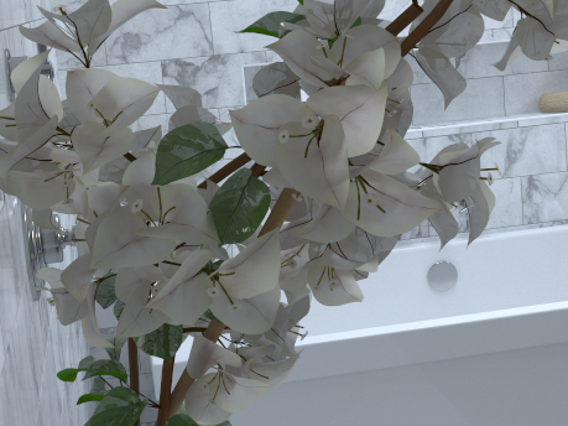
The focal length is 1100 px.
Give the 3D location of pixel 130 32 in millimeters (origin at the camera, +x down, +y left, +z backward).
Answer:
(-913, 777, -5532)

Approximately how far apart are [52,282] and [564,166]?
4562 mm

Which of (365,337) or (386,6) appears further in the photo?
(386,6)

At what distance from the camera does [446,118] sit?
5.20m

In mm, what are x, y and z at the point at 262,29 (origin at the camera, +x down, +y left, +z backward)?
(-92, 11, -545)

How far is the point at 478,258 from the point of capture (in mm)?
4839

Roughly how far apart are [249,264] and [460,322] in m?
3.70

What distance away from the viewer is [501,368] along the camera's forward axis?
13.3ft

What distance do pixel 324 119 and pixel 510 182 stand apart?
4557mm

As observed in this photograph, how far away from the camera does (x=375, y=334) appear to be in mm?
4233

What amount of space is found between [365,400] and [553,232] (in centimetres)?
124

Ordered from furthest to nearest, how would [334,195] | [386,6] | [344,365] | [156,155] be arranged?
[386,6], [344,365], [156,155], [334,195]

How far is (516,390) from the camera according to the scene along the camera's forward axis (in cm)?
400

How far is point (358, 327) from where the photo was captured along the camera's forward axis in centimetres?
489

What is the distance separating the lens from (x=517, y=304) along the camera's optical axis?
4.74 metres

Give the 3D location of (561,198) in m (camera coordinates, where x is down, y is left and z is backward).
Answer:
(-0.06, -1.24, -4.88)

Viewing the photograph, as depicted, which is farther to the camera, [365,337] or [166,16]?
[166,16]

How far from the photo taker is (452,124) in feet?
16.8

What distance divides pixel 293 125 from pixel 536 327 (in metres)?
3.68

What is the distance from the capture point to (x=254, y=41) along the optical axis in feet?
17.7

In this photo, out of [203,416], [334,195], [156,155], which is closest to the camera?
[334,195]

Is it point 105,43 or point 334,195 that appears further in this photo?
point 105,43

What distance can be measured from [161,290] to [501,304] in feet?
14.2
